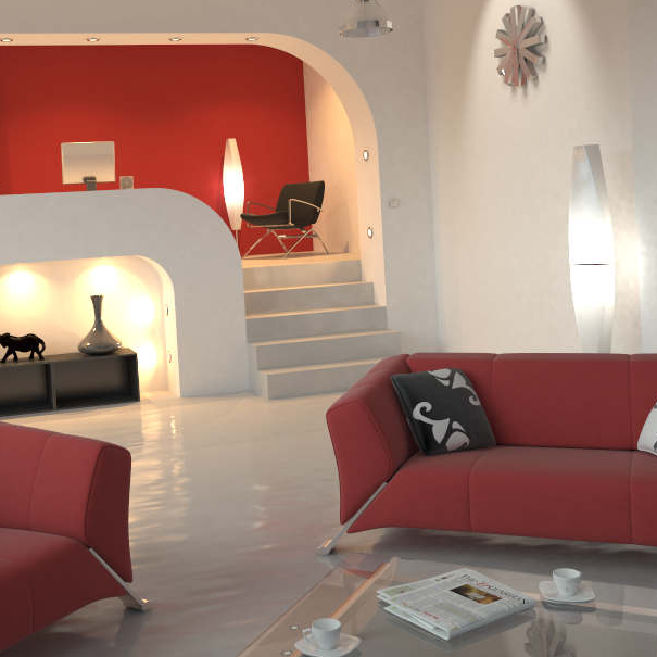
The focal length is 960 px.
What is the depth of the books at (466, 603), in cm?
281.7
